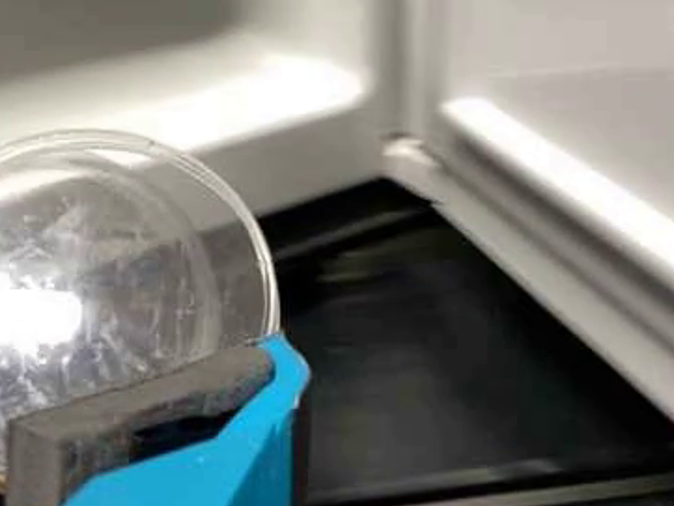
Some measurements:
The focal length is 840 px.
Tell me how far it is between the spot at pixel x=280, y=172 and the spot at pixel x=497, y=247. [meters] Straight line: 0.077 meters.
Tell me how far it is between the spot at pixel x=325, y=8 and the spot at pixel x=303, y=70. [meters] Straight line: 0.026 meters.
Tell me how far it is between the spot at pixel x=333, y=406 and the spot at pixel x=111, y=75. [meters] Straight line: 0.160 meters.
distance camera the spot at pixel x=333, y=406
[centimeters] About 26.0 centimeters.
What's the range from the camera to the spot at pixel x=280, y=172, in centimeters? 28.6 centimeters, roughly.
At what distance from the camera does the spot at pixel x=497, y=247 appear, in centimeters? Approximately 26.5 centimeters.
